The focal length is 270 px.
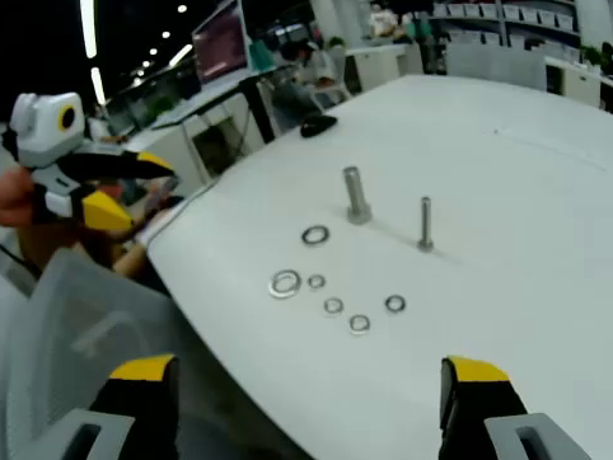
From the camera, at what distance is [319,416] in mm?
167

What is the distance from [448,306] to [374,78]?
3.332 m

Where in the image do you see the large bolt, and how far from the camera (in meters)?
(355,196), 0.306 meters

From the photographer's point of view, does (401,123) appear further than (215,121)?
No

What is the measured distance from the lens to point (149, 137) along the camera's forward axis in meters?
1.991

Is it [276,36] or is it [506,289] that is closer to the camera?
[506,289]

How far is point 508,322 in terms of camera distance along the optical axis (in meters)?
0.172

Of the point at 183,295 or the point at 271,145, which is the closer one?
the point at 183,295

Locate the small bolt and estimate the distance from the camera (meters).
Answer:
[425,223], 0.244 meters

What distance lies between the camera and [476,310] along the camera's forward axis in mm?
193

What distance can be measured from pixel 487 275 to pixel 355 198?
0.553 feet

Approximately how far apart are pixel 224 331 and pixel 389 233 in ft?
0.685

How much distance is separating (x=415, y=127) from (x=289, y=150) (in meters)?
0.279

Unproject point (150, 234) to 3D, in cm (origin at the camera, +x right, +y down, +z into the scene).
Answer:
(-30.8, 0.6, 47.2)

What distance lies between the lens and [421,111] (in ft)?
1.921

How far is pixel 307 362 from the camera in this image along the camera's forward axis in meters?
0.206

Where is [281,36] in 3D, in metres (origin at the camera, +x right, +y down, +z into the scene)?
(-0.343, -2.926, 3.290)

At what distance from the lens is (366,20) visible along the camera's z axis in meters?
3.169

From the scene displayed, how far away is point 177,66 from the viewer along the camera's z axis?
3.685m
